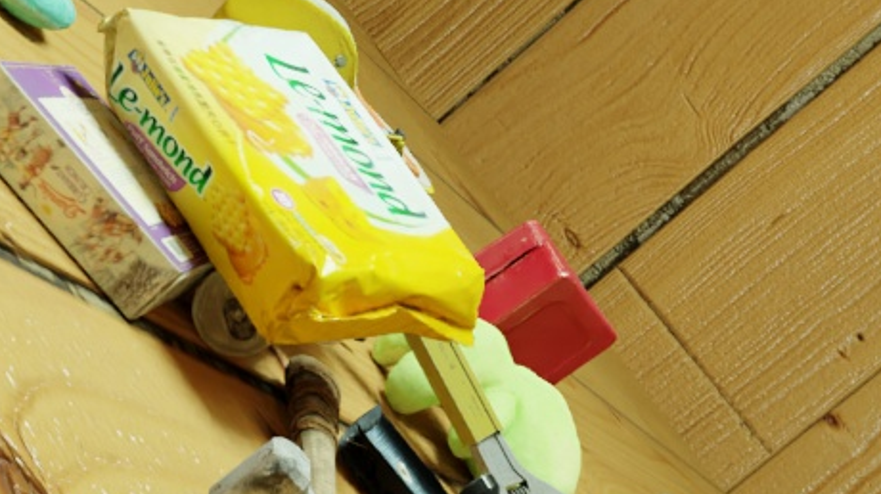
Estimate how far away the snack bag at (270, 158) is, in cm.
101.0
